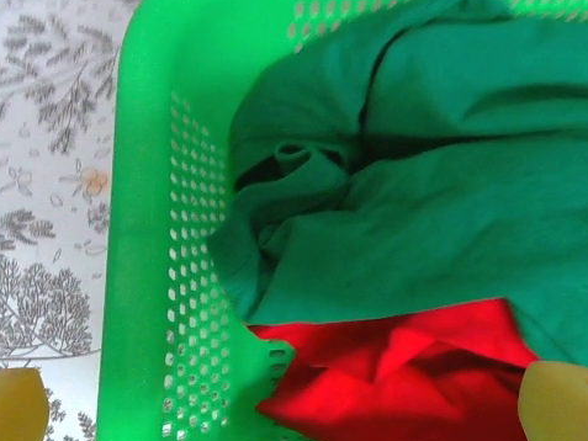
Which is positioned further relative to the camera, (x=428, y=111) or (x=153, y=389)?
(x=428, y=111)

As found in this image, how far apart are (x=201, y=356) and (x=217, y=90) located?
0.124 metres

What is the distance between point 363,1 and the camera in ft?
0.709

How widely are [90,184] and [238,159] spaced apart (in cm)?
8.9

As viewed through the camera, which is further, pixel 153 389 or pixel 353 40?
pixel 353 40

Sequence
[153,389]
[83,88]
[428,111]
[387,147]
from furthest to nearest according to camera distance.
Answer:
[83,88] > [387,147] > [428,111] > [153,389]

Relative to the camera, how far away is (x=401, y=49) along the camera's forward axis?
8.24 inches

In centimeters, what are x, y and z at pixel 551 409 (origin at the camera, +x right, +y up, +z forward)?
(4.6, -3.4, 8.7)

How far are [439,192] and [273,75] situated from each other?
0.355 ft

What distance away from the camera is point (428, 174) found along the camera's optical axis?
0.189 metres

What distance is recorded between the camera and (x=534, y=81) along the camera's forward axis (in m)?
0.203

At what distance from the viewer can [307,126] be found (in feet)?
0.792

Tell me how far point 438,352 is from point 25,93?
27.3 cm

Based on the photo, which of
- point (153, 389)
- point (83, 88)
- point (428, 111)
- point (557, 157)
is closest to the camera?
point (153, 389)

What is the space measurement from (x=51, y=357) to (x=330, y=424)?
142 mm

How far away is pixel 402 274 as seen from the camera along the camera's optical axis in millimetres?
177

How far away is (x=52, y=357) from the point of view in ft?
0.777

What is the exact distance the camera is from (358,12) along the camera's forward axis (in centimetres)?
22.1

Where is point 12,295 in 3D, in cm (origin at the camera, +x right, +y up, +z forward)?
(-14.8, -3.9, 24.6)

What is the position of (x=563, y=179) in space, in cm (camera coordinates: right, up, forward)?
(9.5, 1.5, 17.1)

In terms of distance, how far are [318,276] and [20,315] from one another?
162 mm

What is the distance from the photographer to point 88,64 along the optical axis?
0.289m

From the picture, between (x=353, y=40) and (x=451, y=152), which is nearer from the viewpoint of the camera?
(x=451, y=152)
